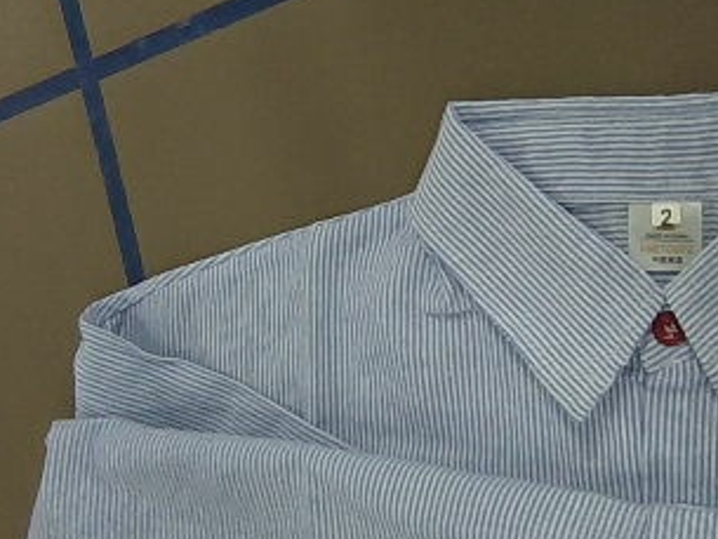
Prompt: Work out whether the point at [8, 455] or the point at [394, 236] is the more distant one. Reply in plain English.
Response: In this photo, of the point at [8, 455] and the point at [394, 236], the more distant one is the point at [8, 455].

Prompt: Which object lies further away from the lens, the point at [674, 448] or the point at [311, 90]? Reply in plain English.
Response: Out of the point at [674, 448] and the point at [311, 90], the one further from the camera is the point at [311, 90].

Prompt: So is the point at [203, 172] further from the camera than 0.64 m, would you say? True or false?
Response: false

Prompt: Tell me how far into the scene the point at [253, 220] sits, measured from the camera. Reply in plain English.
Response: The distance from the camera to the point at [253, 220] comes out to 0.440 m.

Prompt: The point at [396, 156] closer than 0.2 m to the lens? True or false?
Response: false

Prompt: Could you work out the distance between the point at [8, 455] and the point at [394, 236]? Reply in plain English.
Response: Between the point at [8, 455] and the point at [394, 236], the distance is 0.218 m.

